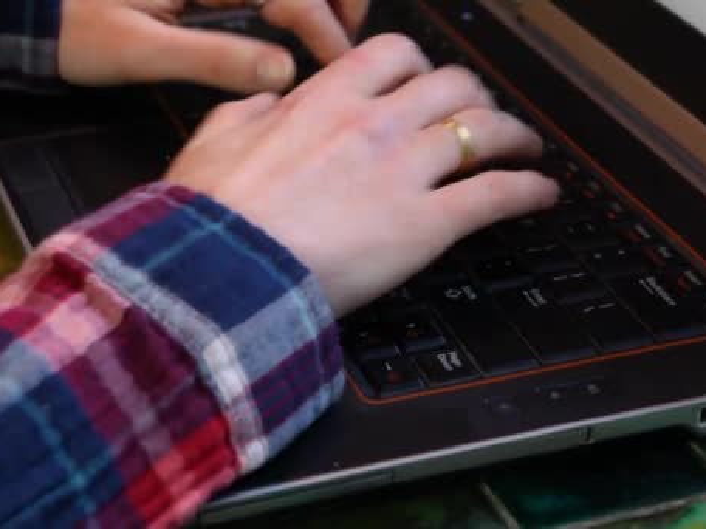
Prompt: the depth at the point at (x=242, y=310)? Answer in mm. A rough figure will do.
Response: 579

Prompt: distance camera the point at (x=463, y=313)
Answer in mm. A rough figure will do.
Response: 644

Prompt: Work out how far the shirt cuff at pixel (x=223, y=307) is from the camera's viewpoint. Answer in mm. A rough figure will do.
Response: 576

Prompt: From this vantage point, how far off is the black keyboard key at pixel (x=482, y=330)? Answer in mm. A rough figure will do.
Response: 636

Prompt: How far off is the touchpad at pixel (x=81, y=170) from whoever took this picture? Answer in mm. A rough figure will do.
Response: 720

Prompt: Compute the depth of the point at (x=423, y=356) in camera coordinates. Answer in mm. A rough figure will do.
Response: 624

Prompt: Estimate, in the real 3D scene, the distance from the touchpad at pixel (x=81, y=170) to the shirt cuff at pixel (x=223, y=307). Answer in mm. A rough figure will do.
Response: 164

